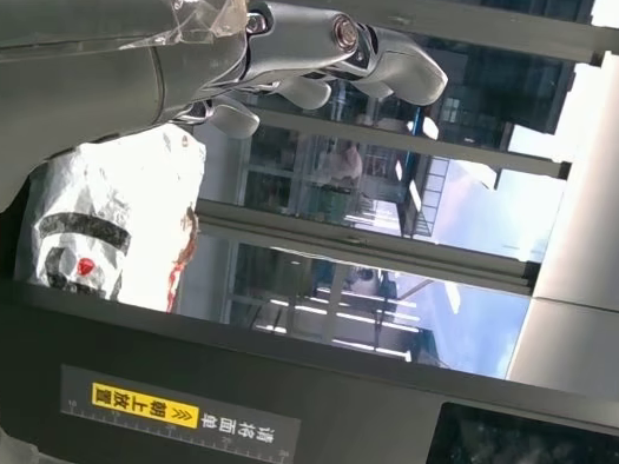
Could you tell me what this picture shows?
A grey robotic hand reaches over shiny metal surfaces that reflect a bright interior, with a crinkly white package beside a dark panel carrying a Chinese label.
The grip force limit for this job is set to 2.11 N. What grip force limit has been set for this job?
The grip force limit is 2.11 N.
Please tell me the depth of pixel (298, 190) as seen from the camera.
8 feet
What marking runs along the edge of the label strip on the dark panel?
Ruler-like tick marks
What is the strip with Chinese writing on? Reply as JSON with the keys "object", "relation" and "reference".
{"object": "strip with Chinese writing", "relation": "on", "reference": "dark panel"}
